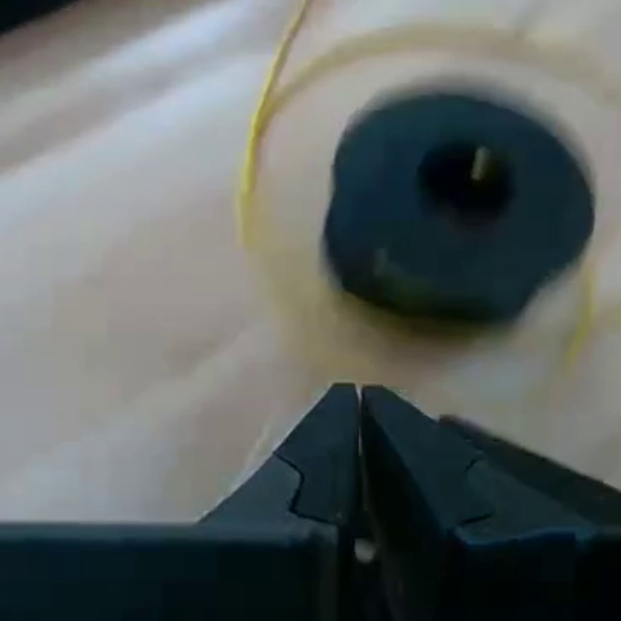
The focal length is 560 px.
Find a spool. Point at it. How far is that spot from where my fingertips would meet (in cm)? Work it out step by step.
Where the fingertips would meet: at (356, 413), depth ≈ 11.0 cm
Spool: at (459, 206), depth ≈ 14.2 cm
Ahead = object depth − fingertip depth = 14.2 − 11.0 = 3.2 cm
Right of the fingertips ≈ 2.9 cm
Down from the fingertips ≈ -4.7 cm
Straight-line distance = √(ahead² + right² + down²) = √(3.2² + 2.9² + (-4.7)²) = 6.4 cm
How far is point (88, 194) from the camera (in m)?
0.178
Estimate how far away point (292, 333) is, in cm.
16.3
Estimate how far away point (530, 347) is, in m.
0.165
